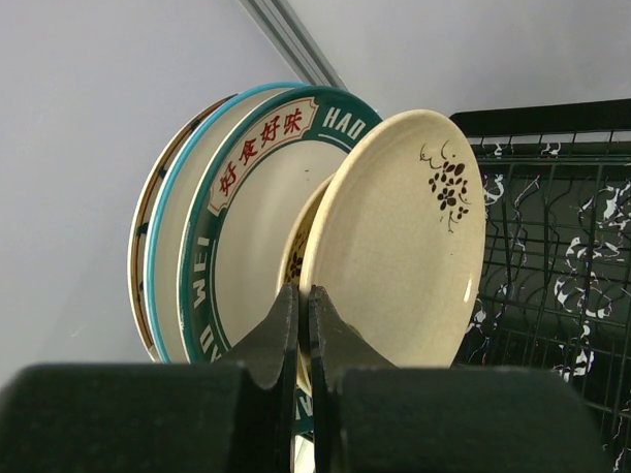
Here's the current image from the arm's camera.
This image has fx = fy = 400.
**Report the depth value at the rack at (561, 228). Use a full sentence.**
Measured from the camera, the rack at (561, 228) is 461 mm away.

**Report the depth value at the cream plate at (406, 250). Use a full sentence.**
Measured from the camera, the cream plate at (406, 250) is 199 mm away.

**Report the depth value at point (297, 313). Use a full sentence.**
Measured from the camera, point (297, 313) is 116 mm away.

